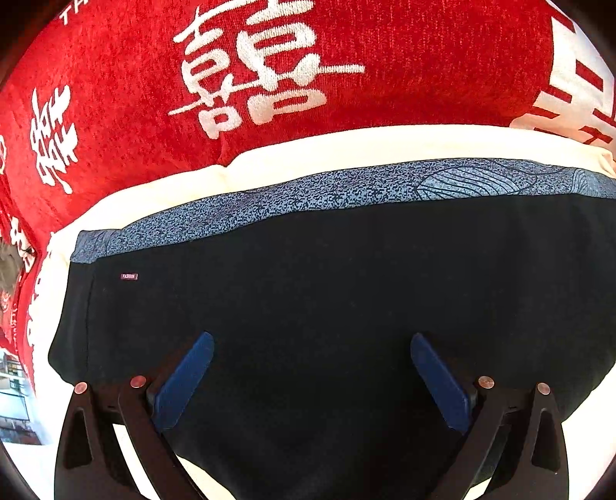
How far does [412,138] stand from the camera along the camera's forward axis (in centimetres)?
17.0

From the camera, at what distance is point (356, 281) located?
5.25 inches

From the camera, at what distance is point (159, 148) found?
8.54 inches

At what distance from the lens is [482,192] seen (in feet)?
0.44

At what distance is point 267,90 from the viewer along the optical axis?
157 millimetres

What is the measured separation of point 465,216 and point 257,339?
155 millimetres

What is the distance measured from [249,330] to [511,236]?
0.19 meters

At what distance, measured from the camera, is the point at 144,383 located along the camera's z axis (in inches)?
2.53

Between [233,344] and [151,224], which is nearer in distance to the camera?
[233,344]

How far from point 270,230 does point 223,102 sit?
14.0 cm

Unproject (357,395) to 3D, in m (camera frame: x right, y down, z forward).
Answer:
(0.026, 0.071, 0.110)

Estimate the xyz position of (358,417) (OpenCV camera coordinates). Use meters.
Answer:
(0.026, 0.082, 0.105)

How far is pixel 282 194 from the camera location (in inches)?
6.24

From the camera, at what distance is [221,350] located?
0.14 meters

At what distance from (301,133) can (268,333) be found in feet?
0.57

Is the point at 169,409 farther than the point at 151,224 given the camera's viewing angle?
No

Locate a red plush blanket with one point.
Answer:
(116, 96)

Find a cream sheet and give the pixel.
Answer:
(347, 146)

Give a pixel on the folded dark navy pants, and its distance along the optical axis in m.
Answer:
(327, 292), 0.134 m
